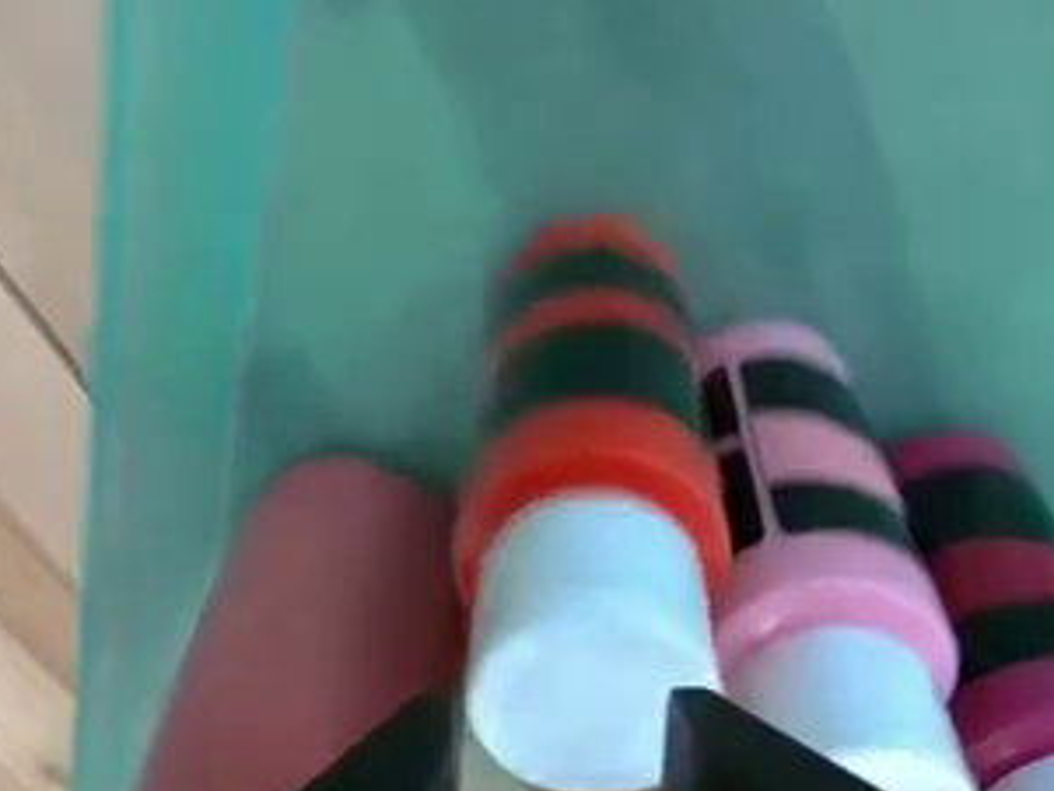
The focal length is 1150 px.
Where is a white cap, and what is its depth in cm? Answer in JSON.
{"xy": [590, 635], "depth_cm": 10.8}
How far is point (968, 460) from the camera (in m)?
0.198
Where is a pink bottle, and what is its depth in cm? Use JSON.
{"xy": [838, 649], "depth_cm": 14.0}
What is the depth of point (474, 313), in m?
0.204
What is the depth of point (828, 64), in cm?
17.5
